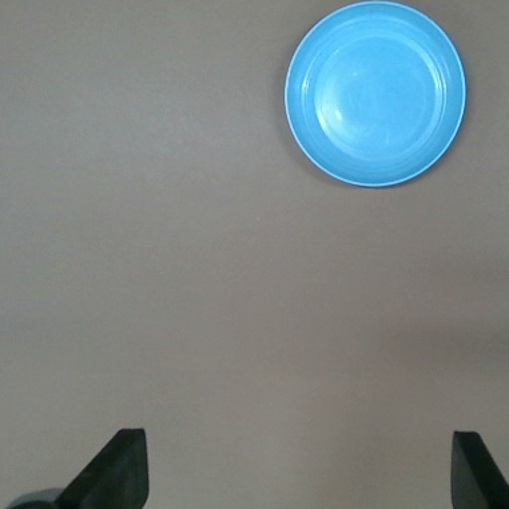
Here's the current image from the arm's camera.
Width of the blue plate seen at (376,94) please. Roughly is fine.
=> Around 199 mm, I'd say.
